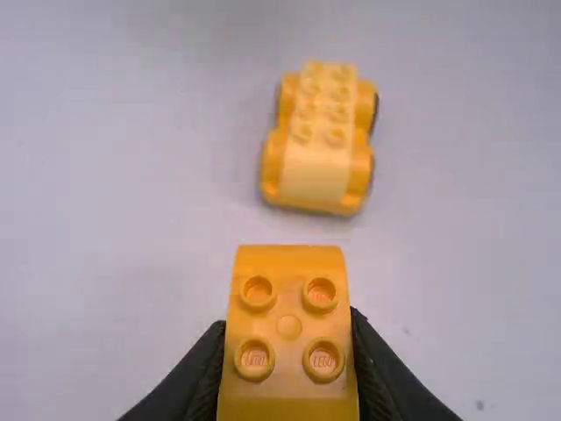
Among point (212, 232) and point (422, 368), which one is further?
point (212, 232)

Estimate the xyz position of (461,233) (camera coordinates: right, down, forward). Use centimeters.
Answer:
(9.6, 1.1, 18.9)

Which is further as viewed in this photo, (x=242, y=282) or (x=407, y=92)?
(x=407, y=92)

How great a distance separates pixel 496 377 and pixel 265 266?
0.422 ft

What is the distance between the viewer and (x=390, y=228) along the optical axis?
18.9 cm

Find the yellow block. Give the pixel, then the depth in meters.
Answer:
(288, 333), 0.088 meters

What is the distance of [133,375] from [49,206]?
10.9cm

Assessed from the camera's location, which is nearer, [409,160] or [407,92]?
[409,160]

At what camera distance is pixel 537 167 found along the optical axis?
0.21 metres

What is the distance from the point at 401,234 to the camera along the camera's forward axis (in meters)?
0.19

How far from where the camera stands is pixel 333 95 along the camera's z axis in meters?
0.18

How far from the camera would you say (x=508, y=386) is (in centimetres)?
15.1

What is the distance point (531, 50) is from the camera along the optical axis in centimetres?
27.2

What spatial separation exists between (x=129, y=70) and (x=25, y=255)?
14.8 centimetres

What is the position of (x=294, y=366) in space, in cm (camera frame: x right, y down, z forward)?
(0.1, 3.7, 8.3)

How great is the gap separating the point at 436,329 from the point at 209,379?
130mm

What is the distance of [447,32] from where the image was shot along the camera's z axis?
0.923 ft

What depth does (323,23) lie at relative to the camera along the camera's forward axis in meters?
0.28
